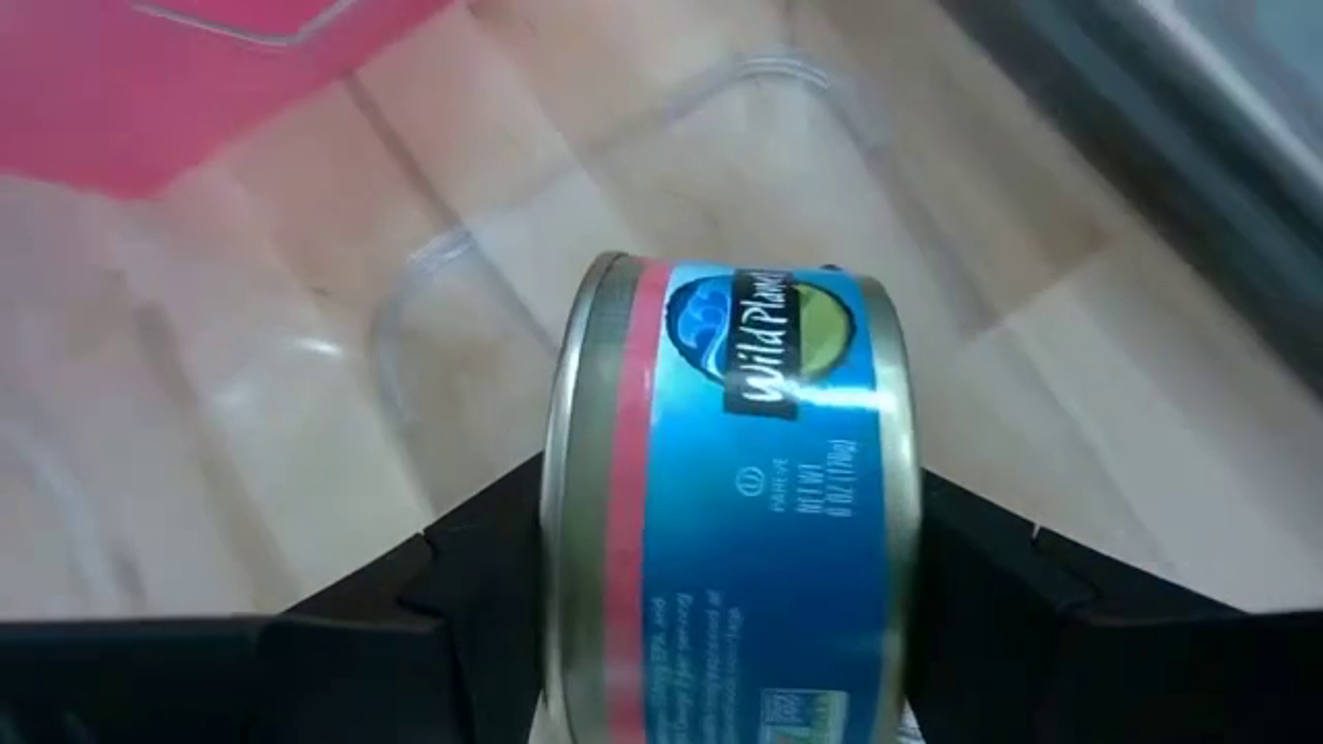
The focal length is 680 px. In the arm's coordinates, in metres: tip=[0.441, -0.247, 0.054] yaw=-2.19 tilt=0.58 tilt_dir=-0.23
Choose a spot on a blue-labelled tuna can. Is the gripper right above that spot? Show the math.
Blue-labelled tuna can: at (736, 497)
Where the gripper would land: (722, 479)
Error right in the image ≈ 0.007 m
Error up in the image ≈ -0.003 m
Image right, in the arm's axes = (cos(yaw), sin(yaw)) = (cos(-2.19), sin(-2.19)) = (-0.580, -0.814)
Image up, in the arm's axes = (-sin(yaw), cos(yaw)) = (0.814, -0.580)
Move = error right × image right + error up × image up = 0.007 × (-0.580, -0.814) + (-0.003) × (0.814, -0.580) = (-0.007, -0.004) m
Goal = tip + move = (0.441, -0.247) + (-0.007, -0.004) = (0.434, -0.251) m
Length of the move = √((-0.007)² + (-0.004)²) = 0.008 m
Lined up (within 0.02 m)? 0.008 < 0.02, so yes
